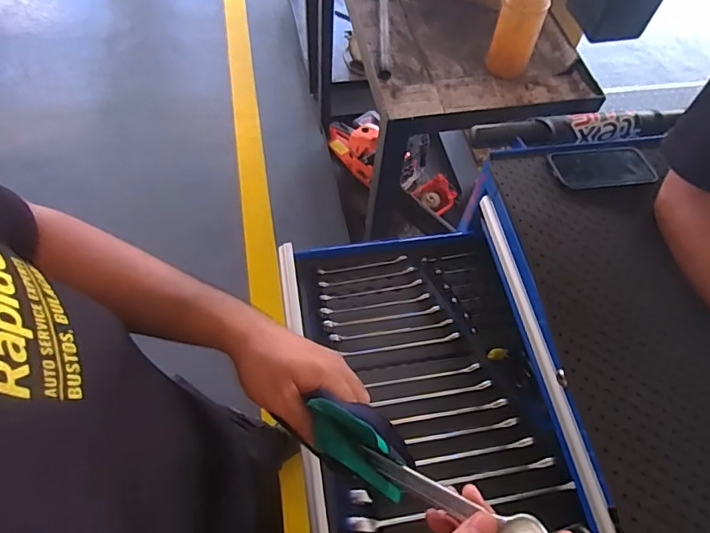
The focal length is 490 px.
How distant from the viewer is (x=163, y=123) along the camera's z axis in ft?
7.067

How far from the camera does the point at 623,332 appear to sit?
59.9cm

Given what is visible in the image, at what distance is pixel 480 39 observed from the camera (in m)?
1.190

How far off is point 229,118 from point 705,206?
75.14 inches

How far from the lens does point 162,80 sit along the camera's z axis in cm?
213.9

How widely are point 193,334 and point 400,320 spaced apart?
1.263ft

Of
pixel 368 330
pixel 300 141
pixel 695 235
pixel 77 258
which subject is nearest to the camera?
pixel 77 258

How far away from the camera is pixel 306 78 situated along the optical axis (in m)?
2.179

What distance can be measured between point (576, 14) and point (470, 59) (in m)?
0.613

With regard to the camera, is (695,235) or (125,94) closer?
(695,235)

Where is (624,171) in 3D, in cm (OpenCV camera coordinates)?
(40.2, -14.1, 73.1)

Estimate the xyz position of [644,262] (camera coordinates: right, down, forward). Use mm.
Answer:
(381, -5, 643)

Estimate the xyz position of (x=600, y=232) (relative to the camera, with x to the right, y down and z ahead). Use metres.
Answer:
(0.332, -0.046, 0.662)

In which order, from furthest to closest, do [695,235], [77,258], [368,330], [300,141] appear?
[300,141], [368,330], [695,235], [77,258]

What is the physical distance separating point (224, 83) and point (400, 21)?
1275mm

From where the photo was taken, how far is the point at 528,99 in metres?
1.039

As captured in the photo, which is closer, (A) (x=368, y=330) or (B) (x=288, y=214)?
(A) (x=368, y=330)

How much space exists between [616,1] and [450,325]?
3.716 feet

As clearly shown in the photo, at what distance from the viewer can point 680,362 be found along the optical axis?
0.581 metres

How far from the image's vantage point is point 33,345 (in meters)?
0.255

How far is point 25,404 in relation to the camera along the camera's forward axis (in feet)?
0.785

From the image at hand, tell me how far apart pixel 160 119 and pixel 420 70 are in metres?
1.469
